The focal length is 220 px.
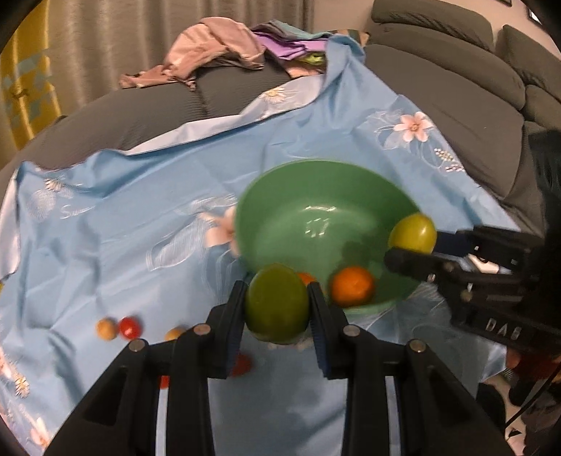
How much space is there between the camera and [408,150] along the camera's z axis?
49.6cm

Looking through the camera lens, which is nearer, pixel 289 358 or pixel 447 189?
pixel 289 358

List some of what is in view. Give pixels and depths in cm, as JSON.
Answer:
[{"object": "green fruit", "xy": [277, 303], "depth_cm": 9.3}, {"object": "orange", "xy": [352, 287], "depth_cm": 20.2}, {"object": "green bowl", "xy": [279, 198], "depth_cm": 28.5}, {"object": "grey sofa", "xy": [442, 86], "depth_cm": 47.9}]

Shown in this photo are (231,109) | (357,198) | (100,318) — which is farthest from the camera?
(231,109)

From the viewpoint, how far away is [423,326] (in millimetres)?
197

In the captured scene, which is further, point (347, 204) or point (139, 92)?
point (139, 92)

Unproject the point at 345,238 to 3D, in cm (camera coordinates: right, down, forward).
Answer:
(8.8, 1.4, 28.9)

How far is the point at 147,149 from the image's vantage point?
397mm

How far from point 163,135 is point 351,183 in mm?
409

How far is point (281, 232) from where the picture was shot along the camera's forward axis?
0.29m

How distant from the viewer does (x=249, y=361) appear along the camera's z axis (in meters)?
0.18

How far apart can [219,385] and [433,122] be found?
0.76m

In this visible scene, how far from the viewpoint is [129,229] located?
0.30 metres

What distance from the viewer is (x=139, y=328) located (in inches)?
7.70

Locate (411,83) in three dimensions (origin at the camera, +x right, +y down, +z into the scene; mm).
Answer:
(430, -475, 519)

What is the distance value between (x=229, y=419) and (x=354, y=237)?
0.868ft

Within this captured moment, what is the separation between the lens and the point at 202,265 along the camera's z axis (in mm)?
246

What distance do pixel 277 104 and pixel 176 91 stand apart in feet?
0.84
